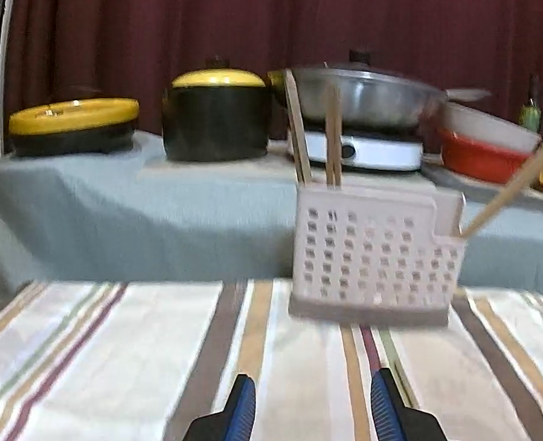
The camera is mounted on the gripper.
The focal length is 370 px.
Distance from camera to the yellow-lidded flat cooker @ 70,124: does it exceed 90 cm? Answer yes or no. no
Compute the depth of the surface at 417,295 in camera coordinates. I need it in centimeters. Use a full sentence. The camera sees the surface at 417,295 at a depth of 37.0 cm.
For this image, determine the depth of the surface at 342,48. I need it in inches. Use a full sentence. The estimated depth of the surface at 342,48 from the camera is 36.9 in.
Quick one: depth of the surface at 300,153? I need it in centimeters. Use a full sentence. The range from the camera to the surface at 300,153 is 34.0 cm.
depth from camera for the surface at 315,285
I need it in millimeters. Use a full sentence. The camera is separated from the surface at 315,285 by 384 mm.
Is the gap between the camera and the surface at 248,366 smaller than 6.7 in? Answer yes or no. no
